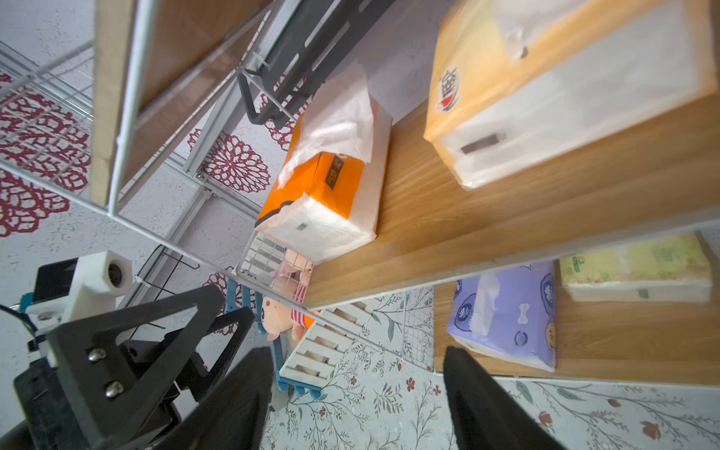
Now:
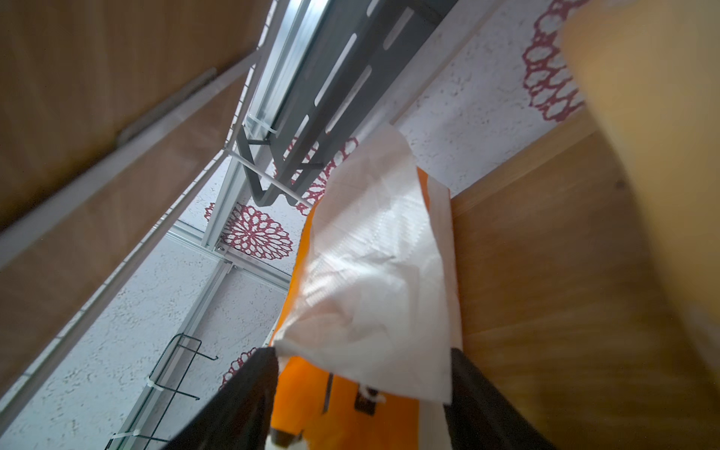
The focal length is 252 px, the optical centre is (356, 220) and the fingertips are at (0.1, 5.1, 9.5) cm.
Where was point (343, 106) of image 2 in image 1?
[326, 50]
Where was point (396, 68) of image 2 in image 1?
[365, 27]
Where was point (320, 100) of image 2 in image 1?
[309, 42]
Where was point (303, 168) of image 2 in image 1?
[292, 96]
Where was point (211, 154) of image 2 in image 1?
[224, 74]
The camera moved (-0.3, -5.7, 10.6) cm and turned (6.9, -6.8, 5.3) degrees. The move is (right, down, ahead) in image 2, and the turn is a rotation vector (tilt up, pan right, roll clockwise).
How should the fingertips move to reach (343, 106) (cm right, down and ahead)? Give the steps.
Match in image 1: (326, 50)
Lens distortion: small, but non-square pixels can throw off triangulation
Depth ≈ 23.0 cm
Right of the camera ≈ -1.2 cm
Down from the camera ≈ -9.7 cm
Offset = (right, down, depth) - fingertips = (-1.2, -9.7, 23.0) - (0.1, 5.1, 9.5) = (-1.3, -14.8, 13.5) cm
Between the fingers? no
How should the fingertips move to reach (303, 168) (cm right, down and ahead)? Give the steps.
Match in image 1: (292, 96)
Lens distortion: small, but non-square pixels can throw off triangulation
Depth ≈ 26.7 cm
Right of the camera ≈ -5.7 cm
Down from the camera ≈ -5.1 cm
Offset = (right, down, depth) - fingertips = (-5.7, -5.1, 26.7) - (0.1, 5.1, 9.5) = (-5.8, -10.2, 17.2) cm
Between the fingers? no
